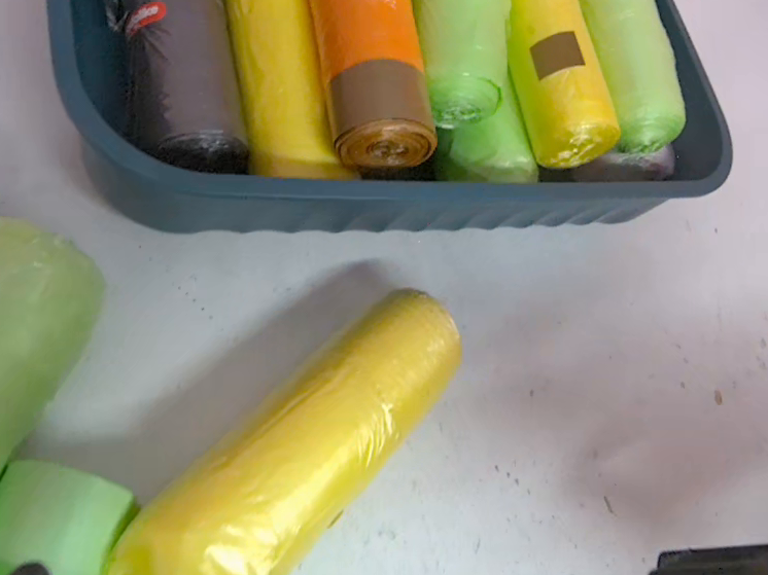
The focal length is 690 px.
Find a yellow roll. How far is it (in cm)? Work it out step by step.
Pixel: (213, 543)
Opposite edges: (220, 442), (321, 531)
Apparent span = √((321 - 220)² + (531 - 442)²) = 135 px
Real span ≈ 4.5 cm
Depth = focal length · real span / apparent span = 690 · 4.5 / 135 = 23.0 cm
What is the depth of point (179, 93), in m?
0.293
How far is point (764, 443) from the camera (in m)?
0.402
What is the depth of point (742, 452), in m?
0.391
